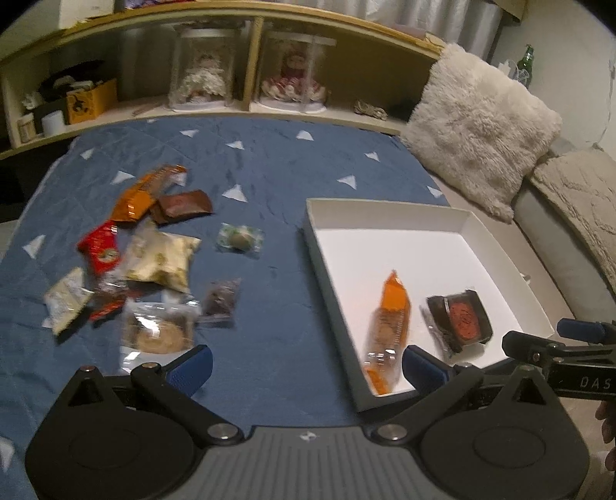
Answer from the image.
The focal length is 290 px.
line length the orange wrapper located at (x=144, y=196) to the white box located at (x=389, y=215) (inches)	14.2
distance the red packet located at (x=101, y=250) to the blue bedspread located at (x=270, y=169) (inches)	12.1
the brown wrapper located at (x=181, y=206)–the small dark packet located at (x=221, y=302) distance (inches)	6.9
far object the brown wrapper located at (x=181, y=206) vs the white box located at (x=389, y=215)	white box
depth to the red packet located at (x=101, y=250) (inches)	10.7
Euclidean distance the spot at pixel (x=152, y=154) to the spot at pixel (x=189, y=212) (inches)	7.6
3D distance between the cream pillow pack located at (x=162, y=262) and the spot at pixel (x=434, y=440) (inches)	11.9
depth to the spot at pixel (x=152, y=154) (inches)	16.9
